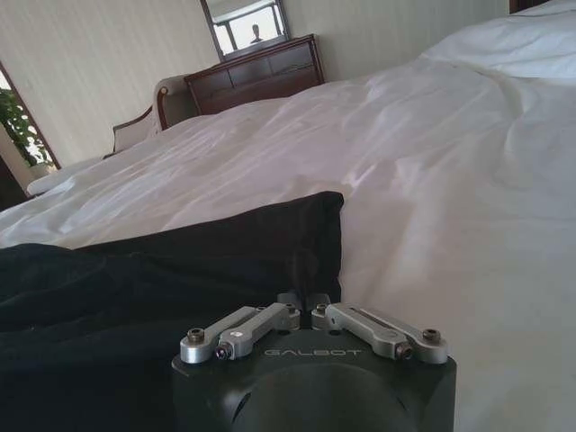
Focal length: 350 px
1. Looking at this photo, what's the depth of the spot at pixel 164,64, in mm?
around 3468 mm
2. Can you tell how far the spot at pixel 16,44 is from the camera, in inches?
around 141.6 in
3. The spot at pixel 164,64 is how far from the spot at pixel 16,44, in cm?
around 158.9 cm
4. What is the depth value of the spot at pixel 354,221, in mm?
around 330 mm
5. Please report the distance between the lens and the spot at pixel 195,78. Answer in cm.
around 300.9 cm
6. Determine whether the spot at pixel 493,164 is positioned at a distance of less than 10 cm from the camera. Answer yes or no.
no
